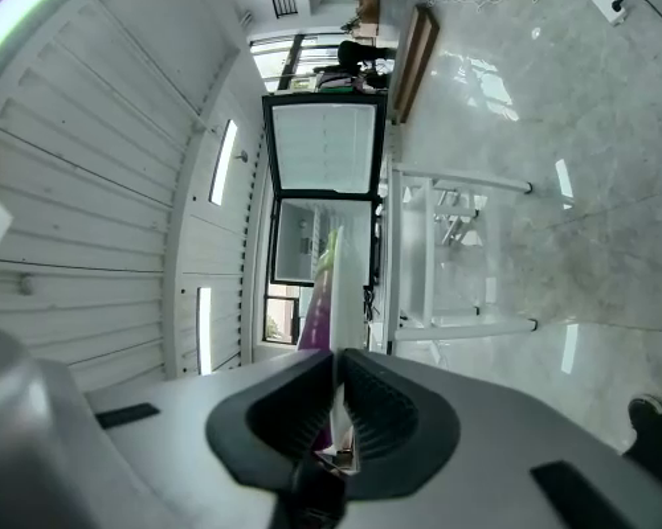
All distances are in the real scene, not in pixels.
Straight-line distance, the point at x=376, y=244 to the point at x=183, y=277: 2.48 meters.
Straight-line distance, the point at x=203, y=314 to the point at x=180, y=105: 2.49 meters.
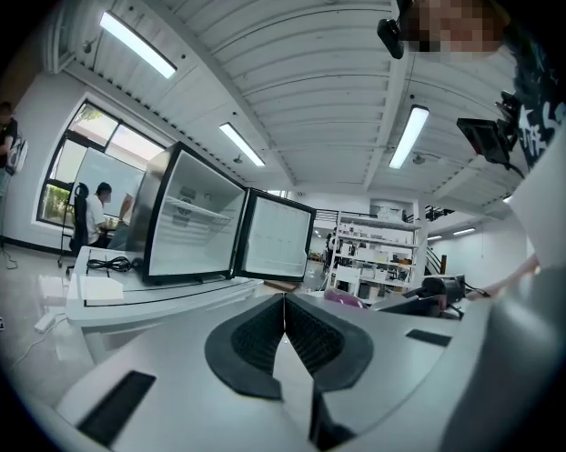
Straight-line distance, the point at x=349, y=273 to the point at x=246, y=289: 1.90 meters.
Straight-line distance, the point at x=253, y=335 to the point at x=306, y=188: 3.95 meters.
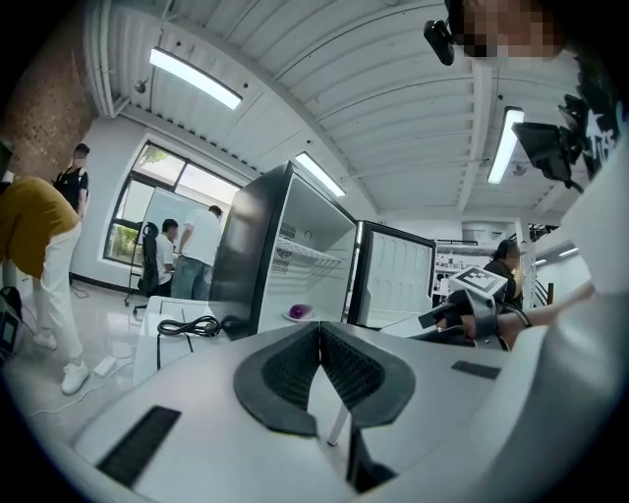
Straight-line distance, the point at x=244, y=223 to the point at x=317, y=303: 0.45 meters.
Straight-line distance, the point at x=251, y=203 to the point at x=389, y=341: 0.44 meters.
